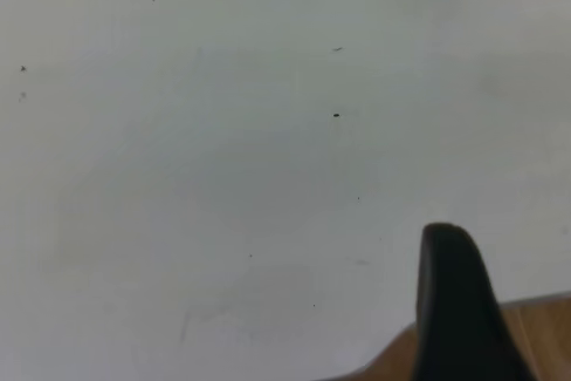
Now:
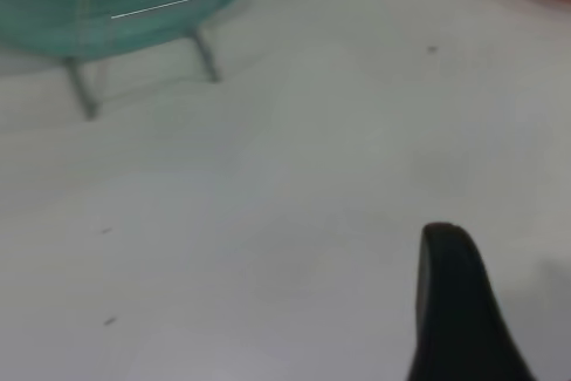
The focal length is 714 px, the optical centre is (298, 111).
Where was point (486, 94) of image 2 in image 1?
out of view
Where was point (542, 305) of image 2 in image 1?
out of view
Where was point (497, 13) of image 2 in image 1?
out of view
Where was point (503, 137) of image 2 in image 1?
out of view
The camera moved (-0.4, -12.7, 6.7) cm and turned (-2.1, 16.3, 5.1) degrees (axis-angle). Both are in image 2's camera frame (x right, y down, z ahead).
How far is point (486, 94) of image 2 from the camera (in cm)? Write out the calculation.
Same point in image 1: out of view, so can't triangulate
Depth by eye ≈ 51.5 cm
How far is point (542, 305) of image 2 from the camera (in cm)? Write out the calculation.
Same point in image 1: out of view, so can't triangulate
Depth by eye ≈ 43.9 cm
